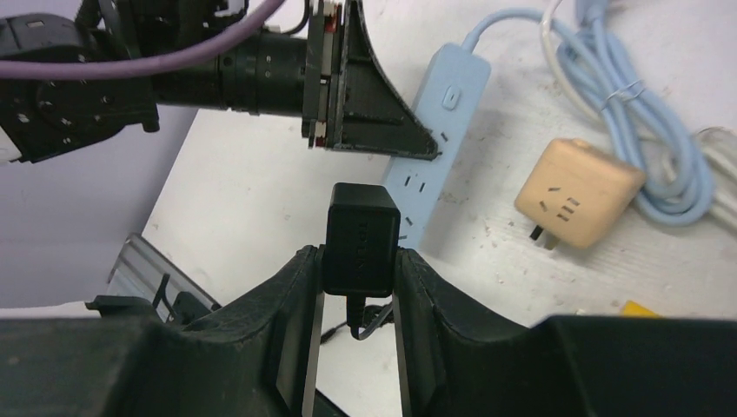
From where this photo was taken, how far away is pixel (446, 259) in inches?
Roughly 13.5 inches
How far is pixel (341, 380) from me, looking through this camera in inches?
Roughly 14.5 inches
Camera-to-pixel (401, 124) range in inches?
Roughly 10.8 inches
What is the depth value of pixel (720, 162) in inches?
Roughly 9.8 inches
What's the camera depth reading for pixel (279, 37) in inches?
Roughly 9.9 inches
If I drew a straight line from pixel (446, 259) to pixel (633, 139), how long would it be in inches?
Roughly 6.7 inches
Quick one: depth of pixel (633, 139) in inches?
Roughly 10.7 inches
